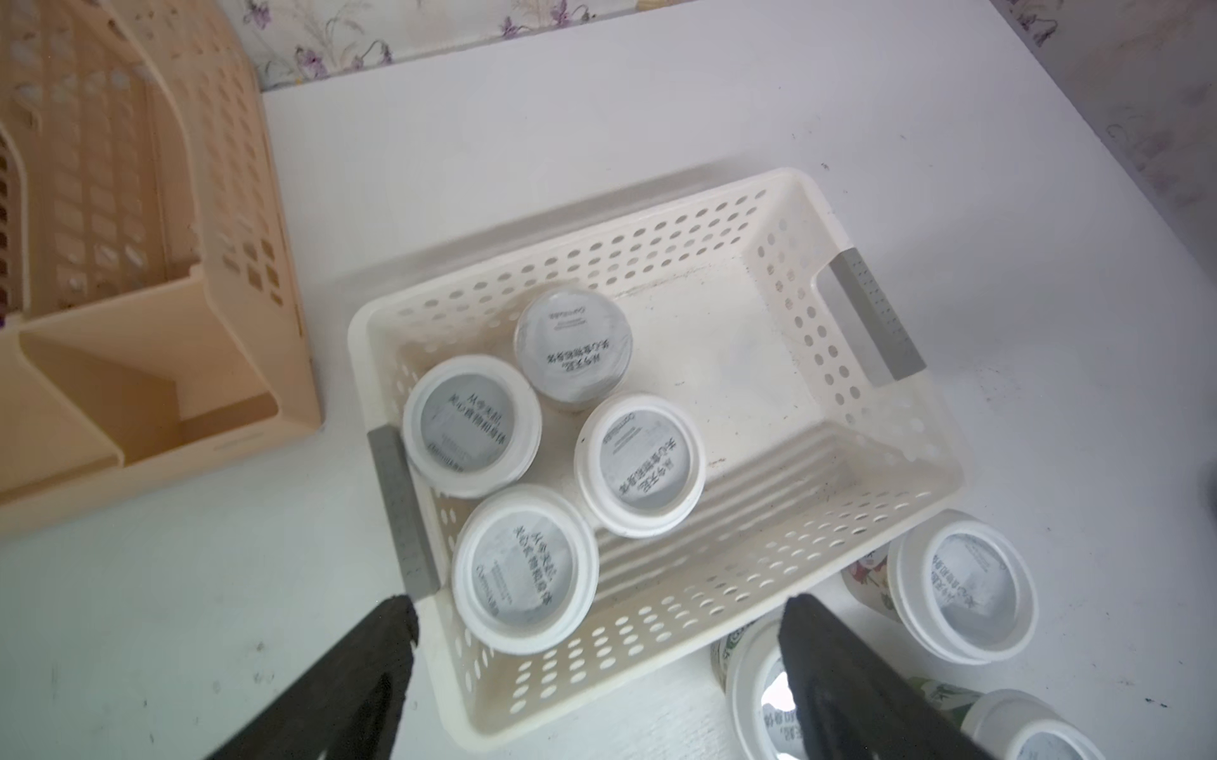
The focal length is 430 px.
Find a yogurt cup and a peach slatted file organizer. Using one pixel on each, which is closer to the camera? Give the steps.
Yogurt cup: pixel (948, 579), depth ≈ 23.3 cm
Peach slatted file organizer: pixel (158, 375), depth ≈ 26.5 cm
Depths: 23.3 < 26.5
Closer: yogurt cup
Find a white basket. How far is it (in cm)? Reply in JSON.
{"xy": [834, 455], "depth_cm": 31.1}
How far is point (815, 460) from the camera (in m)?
0.308
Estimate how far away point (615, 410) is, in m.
0.225
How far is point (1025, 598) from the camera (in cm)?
22.1
